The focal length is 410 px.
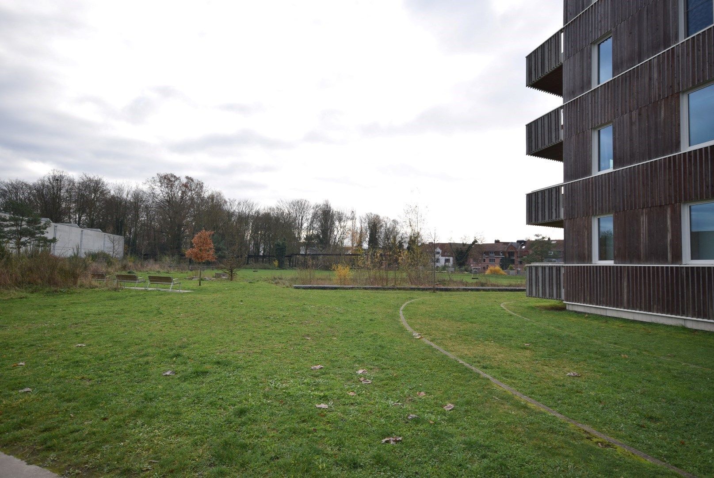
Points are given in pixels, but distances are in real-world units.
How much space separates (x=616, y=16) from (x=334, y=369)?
13.1m

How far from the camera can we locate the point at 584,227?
41.6 ft

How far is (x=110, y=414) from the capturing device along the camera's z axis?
147 inches

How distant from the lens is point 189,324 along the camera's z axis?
8.39m

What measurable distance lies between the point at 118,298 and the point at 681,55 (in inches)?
660

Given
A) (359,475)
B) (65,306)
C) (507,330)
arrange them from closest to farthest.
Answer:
(359,475), (507,330), (65,306)

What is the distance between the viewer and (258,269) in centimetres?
4588

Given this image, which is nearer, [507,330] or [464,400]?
[464,400]

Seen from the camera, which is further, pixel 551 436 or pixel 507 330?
pixel 507 330

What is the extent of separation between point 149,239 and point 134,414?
5207 cm

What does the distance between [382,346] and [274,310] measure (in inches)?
192

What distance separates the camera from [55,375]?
482 centimetres

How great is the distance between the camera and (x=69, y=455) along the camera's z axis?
120 inches

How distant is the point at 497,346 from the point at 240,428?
4.90 meters

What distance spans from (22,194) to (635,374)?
54237 millimetres

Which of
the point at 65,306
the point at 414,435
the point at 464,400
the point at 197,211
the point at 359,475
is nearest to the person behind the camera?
the point at 359,475

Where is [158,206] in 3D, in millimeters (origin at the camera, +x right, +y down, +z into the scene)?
(-22743, -3765, 46938)

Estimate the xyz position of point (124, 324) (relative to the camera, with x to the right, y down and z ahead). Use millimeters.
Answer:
(-4619, 1691, 8156)

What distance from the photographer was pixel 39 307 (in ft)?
34.3

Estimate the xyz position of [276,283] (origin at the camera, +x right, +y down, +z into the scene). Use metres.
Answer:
(-4.67, 2.60, 23.98)

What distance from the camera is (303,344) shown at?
22.4 ft

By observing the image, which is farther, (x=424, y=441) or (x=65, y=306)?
(x=65, y=306)

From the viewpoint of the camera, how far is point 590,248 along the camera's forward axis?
1248 centimetres
